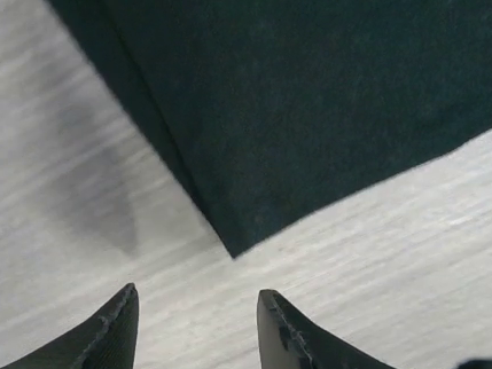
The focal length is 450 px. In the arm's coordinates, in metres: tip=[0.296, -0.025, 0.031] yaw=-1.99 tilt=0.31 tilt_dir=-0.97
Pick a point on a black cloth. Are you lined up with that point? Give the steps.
Black cloth: at (284, 86)
Going straight down, the gripper lands at: (192, 258)
Gap right in the image ≈ 0.027 m
Gap up in the image ≈ 0.064 m
Image right, in the arm's axes = (cos(yaw), sin(yaw)) = (cos(-1.99), sin(-1.99)) = (-0.407, -0.913)
Image up, in the arm's axes = (-sin(yaw), cos(yaw)) = (0.913, -0.407)
Move = gap right · image right + gap up · image up = 0.027 · (-0.407, -0.913) + 0.064 · (0.913, -0.407) = (0.047, -0.051) m
Target = tip + move = (0.296, -0.025) + (0.047, -0.051) = (0.343, -0.076) m
Length of the move = √(0.047² + (-0.051)²) = 0.069 m
Lined up (within 0.02 m)? 0.069 ≥ 0.02, so no
